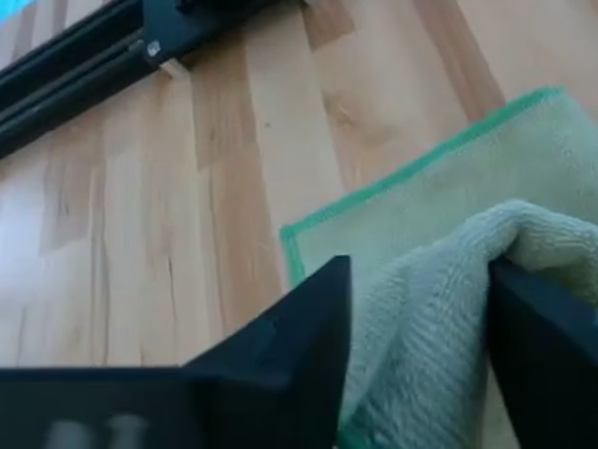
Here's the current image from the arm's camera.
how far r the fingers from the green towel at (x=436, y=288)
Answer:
About 1.4 cm.
